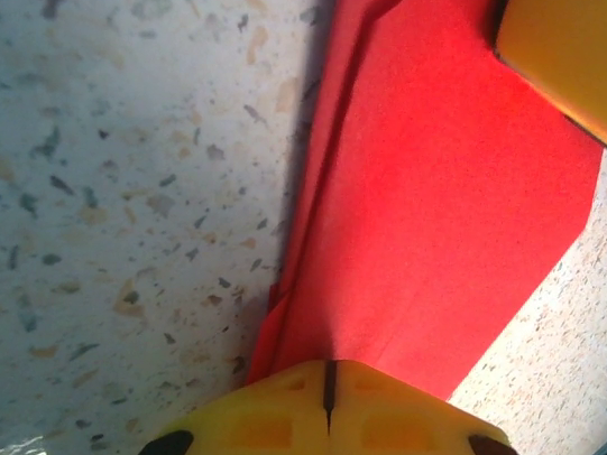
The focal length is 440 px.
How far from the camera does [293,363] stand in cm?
8.3

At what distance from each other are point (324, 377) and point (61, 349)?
43mm

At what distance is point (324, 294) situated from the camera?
0.079 m

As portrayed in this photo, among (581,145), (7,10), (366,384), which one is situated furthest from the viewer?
(581,145)

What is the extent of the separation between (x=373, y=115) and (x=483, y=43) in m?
0.026

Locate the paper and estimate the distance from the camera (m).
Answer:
(447, 179), 0.085 m

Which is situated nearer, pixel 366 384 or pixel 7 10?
pixel 7 10

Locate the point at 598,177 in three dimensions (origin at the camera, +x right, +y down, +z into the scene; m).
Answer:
(0.094, -0.016, 0.133)

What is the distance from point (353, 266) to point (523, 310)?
0.090 m

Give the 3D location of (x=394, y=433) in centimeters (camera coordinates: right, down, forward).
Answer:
(1.4, 3.2, 6.8)

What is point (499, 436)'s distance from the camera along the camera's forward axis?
0.061 metres

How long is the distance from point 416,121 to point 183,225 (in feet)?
0.139

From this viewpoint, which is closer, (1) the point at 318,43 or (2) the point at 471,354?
(1) the point at 318,43

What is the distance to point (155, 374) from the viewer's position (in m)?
0.070

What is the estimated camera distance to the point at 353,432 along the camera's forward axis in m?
0.062

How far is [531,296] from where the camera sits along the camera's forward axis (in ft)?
0.459

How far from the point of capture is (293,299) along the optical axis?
0.077 meters

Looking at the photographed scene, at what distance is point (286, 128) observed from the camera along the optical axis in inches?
2.57
